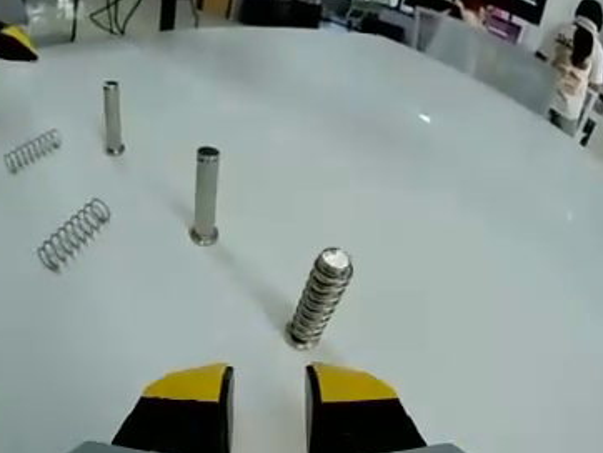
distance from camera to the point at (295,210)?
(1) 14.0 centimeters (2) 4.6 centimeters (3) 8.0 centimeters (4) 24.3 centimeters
(4)
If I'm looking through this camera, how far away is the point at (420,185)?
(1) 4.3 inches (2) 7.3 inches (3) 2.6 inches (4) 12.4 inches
(4)
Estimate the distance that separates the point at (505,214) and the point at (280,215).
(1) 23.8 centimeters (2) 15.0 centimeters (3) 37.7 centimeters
(1)
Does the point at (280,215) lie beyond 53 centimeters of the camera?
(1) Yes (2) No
(2)
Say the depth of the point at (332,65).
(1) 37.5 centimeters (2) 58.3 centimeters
(2)
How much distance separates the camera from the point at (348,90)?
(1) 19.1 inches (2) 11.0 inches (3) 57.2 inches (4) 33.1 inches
(1)
